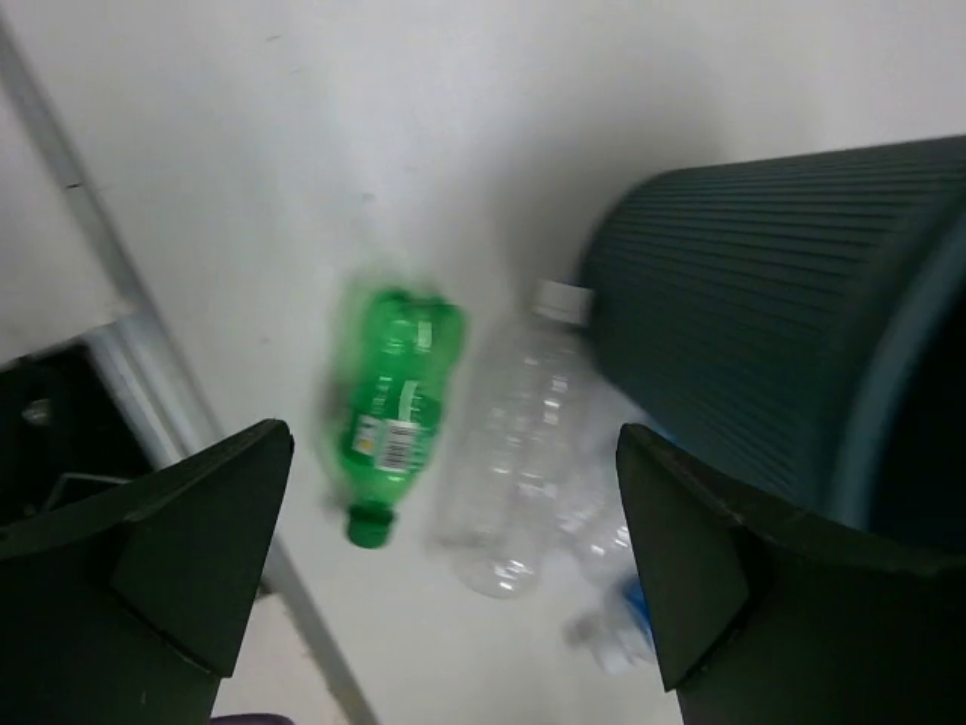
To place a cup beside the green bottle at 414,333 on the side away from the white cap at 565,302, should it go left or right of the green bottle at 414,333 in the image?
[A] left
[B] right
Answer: [A]
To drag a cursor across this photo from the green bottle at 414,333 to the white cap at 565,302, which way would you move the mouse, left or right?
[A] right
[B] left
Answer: [A]
